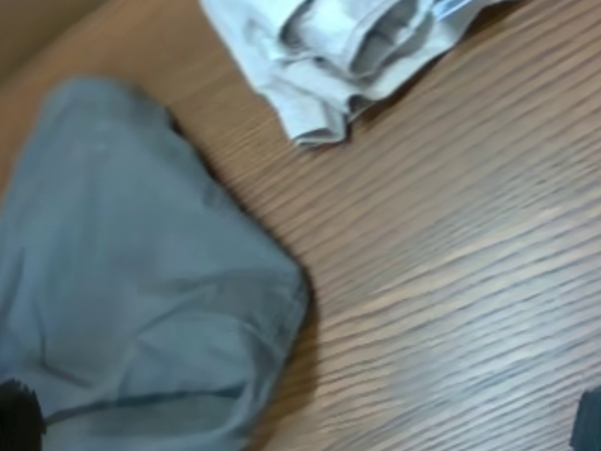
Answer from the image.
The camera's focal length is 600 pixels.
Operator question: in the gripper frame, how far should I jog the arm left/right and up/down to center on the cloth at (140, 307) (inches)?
5.0 in to the left, then 7.6 in down
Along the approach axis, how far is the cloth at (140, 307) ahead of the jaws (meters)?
About 0.306 m
